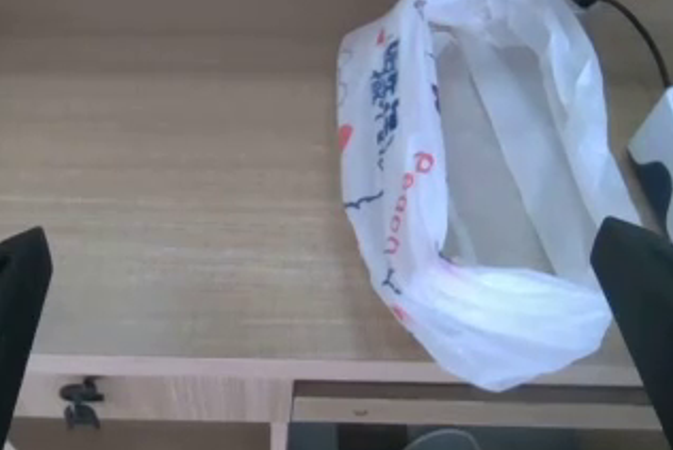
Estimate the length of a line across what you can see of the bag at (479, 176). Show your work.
Actual size ~ 18.3 cm
Edge pixels: (348, 211), (605, 144)
Size in the image = sqrt((605 - 348)**2 + (211 - 144)**2) = 266 px
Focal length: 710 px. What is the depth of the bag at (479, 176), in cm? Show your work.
Depth = focal length * actual size / size in the image = 710 * 18.3 / 266 = 48.8 cm
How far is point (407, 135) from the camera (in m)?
0.417
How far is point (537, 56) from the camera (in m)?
0.552
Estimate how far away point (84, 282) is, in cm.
47.6
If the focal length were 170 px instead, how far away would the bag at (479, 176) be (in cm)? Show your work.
Depth = focal length * actual size / size in the image = 170 * 18.3 / 266 = 11.7 cm
